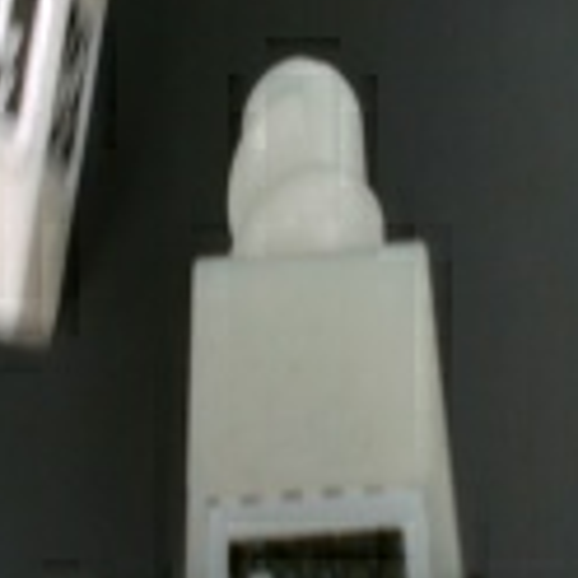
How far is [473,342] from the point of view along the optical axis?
0.578 ft

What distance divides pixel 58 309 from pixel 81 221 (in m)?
0.013

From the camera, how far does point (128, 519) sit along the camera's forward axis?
169mm

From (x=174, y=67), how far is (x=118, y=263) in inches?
1.15

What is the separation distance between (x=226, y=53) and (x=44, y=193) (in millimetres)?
49

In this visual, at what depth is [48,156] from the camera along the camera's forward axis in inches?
5.68

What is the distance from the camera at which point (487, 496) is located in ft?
0.576

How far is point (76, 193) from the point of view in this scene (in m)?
0.171

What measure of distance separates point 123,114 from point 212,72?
22mm

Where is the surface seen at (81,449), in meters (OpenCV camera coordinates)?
(-0.047, 0.021, 0.168)

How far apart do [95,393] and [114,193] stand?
0.027 metres

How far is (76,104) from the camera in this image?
0.525ft

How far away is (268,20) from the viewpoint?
176 mm

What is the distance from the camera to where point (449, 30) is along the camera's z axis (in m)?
0.180

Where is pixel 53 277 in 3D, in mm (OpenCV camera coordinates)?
(-52, -1, 162)

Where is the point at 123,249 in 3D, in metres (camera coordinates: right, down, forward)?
(-0.039, -0.005, 0.171)

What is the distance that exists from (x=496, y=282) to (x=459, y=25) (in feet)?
0.119

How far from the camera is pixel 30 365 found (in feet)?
0.554
